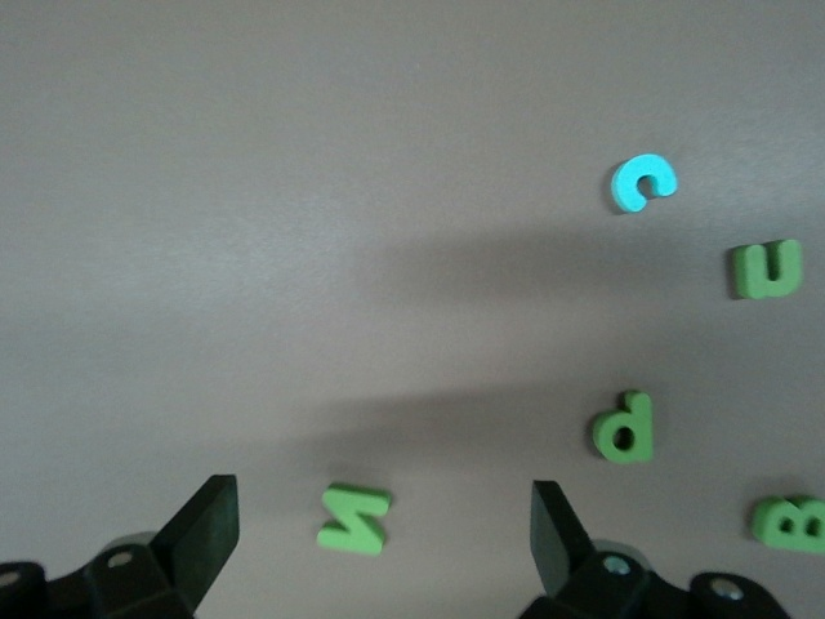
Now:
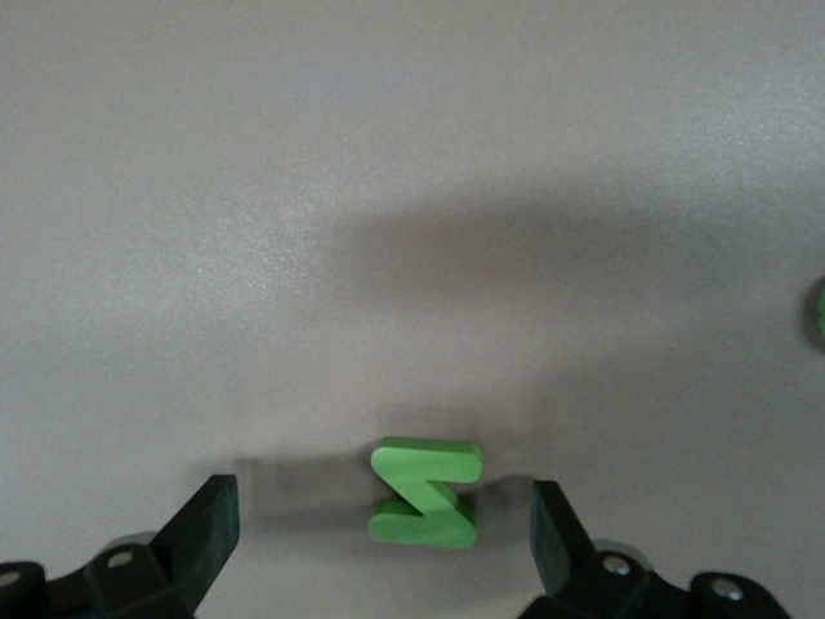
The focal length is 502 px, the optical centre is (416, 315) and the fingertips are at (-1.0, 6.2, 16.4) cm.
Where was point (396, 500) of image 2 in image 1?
[334, 523]
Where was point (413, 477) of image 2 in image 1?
[347, 510]
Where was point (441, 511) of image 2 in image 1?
[362, 532]
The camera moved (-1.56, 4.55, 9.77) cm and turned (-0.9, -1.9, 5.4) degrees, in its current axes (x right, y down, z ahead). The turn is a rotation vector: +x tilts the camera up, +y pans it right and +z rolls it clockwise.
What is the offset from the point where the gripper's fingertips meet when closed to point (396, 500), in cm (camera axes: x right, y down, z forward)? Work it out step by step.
In image 1: (334, 523)
Lens distortion: small, but there's too little parallax to triangulate reliably
Depth by eye ≈ 15.3 cm
Right of the camera = (x − centre x) × depth / focal length = (396 − 416) × 15.3 / 502 = -0.6 cm
Down from the camera = (y − centre y) × depth / focal length = (500 − 315) × 15.3 / 502 = 5.6 cm
From the fingertips = (right, down, depth) − fingertips = (-0.6, 5.6, 15.3) − (-1.0, 6.2, 16.4) = (0.4, -0.6, -1.1) cm
Between the fingers? yes
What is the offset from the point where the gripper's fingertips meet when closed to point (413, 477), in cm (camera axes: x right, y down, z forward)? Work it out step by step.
In image 1: (347, 510)
Lens distortion: small
Without the rotation = (347, 510) rotated by (0.9, 1.9, -5.4) degrees = (382, 505)
Disparity in x = 382 − 413 = -31 px
Pixels from centre = 382 − 416 = -34 px
Depth = (focal length × move right − pixels from centre × move ahead) / disparity = (502 × (-1.56) − (-34) × 9.77) / (-31) = (-783.12 − (-332.18)) / (-31) = -450.94 / (-31) = 14.5 cm
Right of the camera = (x − centre x) × depth / focal length = (413 − 416) × 14.5 / 502 = -0.1 cm
Down from the camera = (y − centre y) × depth / focal length = (477 − 315) × 14.5 / 502 = 4.7 cm
From the fingertips = (right, down, depth) − fingertips = (-0.1, 4.7, 14.5) − (-1.0, 6.2, 16.4) = (0.9, -1.5, -1.9) cm
Between the fingers? maybe
